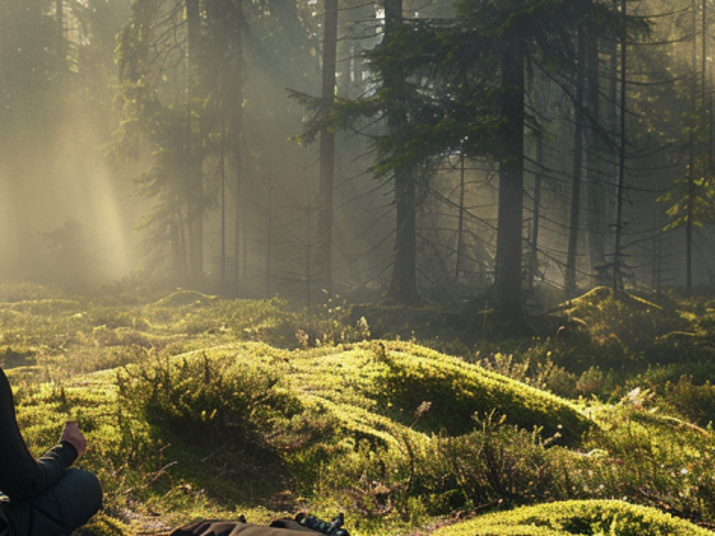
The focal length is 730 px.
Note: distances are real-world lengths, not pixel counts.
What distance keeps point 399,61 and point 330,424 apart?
10.7m

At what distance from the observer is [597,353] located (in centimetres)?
1314

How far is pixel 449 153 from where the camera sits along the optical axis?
1601 centimetres

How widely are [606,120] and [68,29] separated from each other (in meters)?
29.7

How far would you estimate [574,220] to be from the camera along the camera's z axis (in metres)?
23.3

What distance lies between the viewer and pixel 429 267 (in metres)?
26.4

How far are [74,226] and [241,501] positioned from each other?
118 feet

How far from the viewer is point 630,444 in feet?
20.7

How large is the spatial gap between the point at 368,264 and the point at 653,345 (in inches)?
842

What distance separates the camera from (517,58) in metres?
15.1

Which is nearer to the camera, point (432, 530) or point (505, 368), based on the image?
point (432, 530)

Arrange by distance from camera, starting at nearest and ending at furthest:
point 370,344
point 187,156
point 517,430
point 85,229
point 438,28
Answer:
1. point 517,430
2. point 370,344
3. point 438,28
4. point 187,156
5. point 85,229

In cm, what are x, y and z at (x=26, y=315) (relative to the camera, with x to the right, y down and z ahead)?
(-890, 130, 1877)

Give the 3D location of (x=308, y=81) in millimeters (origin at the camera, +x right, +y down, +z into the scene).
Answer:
(-2557, -9545, 36735)

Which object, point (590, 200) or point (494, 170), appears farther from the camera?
point (590, 200)

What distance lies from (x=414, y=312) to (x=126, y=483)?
40.5 feet

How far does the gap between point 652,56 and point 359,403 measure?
95.9 ft

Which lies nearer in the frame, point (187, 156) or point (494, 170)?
point (494, 170)

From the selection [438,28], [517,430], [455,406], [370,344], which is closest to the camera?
[517,430]

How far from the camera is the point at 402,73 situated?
51.9 ft

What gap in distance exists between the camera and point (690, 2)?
4178cm

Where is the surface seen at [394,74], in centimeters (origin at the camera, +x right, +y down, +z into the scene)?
(77, -418, 1579)

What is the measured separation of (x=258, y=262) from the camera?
34756mm
